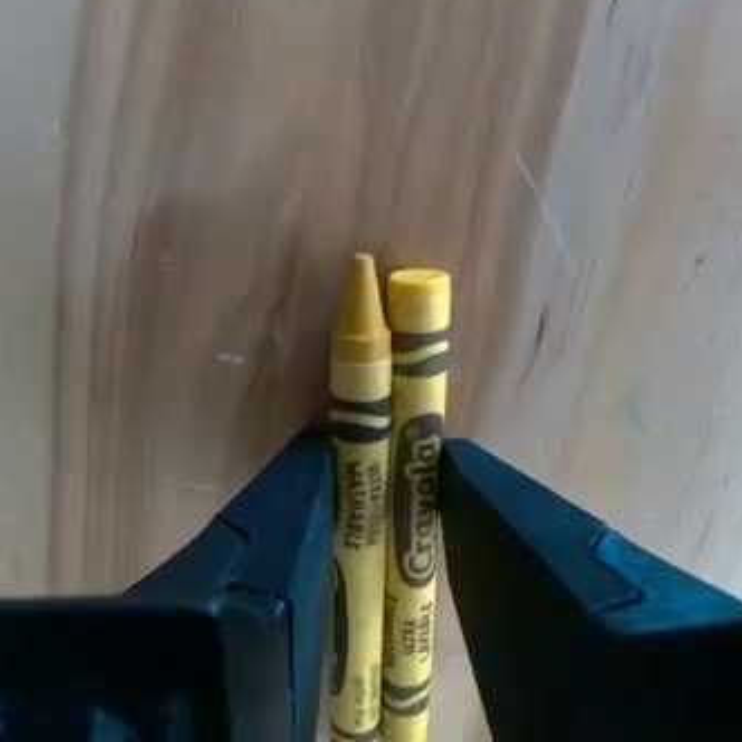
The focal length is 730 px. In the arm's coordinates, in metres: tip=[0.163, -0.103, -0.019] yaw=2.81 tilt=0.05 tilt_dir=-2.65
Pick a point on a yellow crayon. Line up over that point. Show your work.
Yellow crayon: pixel (416, 284)
Spot straight below the gripper: (402, 464)
Error right in the picture ≈ -0.001 m
Error up in the picture ≈ 0.029 m
Picture right, in the arm's axes = (cos(yaw), sin(yaw)) = (cos(2.81), sin(2.81)) = (-0.946, 0.326)
Picture up, in the arm's axes = (-sin(yaw), cos(yaw)) = (-0.326, -0.946)
Move = error right × picture right + error up × picture up = -0.001 × (-0.946, 0.326) + 0.029 × (-0.326, -0.946) = (-0.009, -0.028) m
Target = tip + move = (0.163, -0.103) + (-0.009, -0.028) = (0.154, -0.131) m
Length of the move = √((-0.009)² + (-0.028)²) = 0.029 m
Lined up before moving (within 0.02 m)? 0.029 ≥ 0.02, so no
